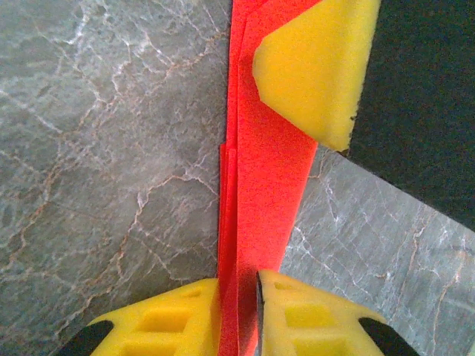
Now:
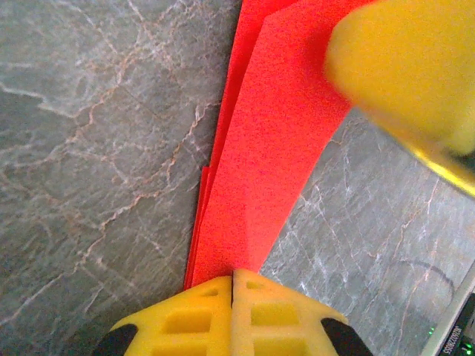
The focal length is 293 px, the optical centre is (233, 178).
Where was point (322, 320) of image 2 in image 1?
on the gripper
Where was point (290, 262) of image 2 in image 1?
hidden
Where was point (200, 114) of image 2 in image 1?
[144, 200]
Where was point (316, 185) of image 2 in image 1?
[296, 226]
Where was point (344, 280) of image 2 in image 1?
hidden
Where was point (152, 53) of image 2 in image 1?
[77, 159]
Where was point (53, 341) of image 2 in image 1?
out of view
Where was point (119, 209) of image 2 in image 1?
[71, 315]
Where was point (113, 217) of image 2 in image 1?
[67, 324]
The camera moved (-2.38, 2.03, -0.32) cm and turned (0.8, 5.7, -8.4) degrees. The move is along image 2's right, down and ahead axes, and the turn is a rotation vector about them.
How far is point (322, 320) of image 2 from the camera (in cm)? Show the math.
Match in image 1: it moves with the camera, so can't triangulate
Estimated depth ≈ 6.2 cm
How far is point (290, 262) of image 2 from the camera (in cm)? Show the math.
Match in image 1: hidden, so can't triangulate
Estimated depth ≈ 11.5 cm
